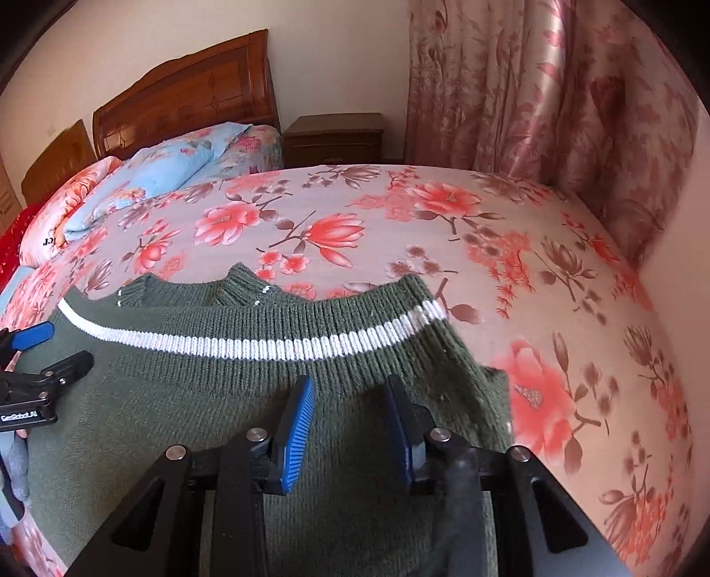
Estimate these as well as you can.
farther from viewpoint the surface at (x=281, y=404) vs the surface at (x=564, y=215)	surface at (x=564, y=215)
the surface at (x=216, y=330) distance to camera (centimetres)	14.1
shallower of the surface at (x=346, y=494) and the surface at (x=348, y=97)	surface at (x=346, y=494)
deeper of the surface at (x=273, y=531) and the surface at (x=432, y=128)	surface at (x=432, y=128)
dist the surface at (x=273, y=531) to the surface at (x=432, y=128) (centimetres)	104.0
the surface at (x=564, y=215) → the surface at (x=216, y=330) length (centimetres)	37.2
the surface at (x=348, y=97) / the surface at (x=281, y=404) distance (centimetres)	154.1
